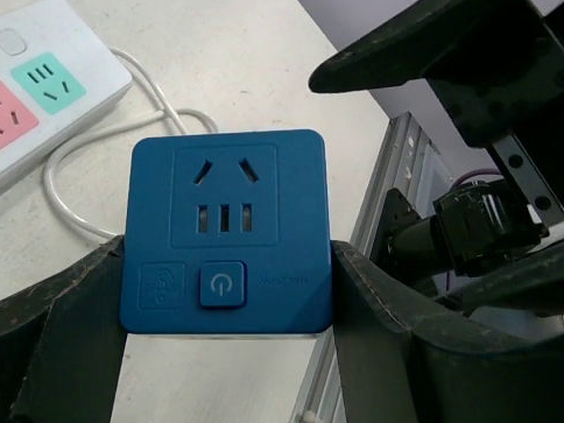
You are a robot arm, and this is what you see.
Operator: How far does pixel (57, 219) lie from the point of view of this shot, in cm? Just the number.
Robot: 27.0
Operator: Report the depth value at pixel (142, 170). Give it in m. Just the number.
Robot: 0.135
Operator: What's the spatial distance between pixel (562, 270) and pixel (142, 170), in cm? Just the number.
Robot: 12.4
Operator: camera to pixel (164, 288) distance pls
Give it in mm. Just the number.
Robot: 123
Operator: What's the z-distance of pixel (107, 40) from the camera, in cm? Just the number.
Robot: 35.1
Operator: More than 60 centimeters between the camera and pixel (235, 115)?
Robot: no
